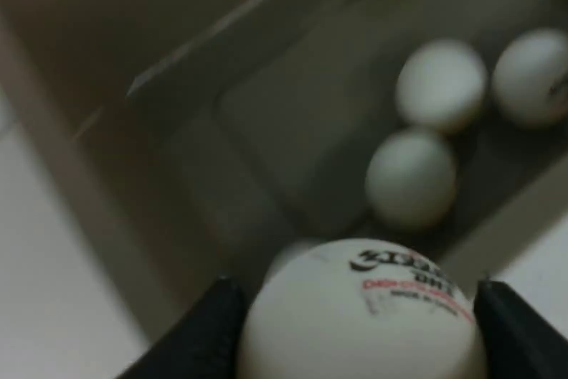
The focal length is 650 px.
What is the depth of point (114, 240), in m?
0.215
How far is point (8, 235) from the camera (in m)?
0.324
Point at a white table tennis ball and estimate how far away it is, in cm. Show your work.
Position in the image: (360, 347)
Edges: (243, 328), (477, 328)
Size in the image = 477 - 243 = 234 px
Real size ≈ 3.7 cm
Depth = focal length * real size / size in the image = 650 * 3.7 / 234 = 10.3 cm
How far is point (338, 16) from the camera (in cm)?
36.3
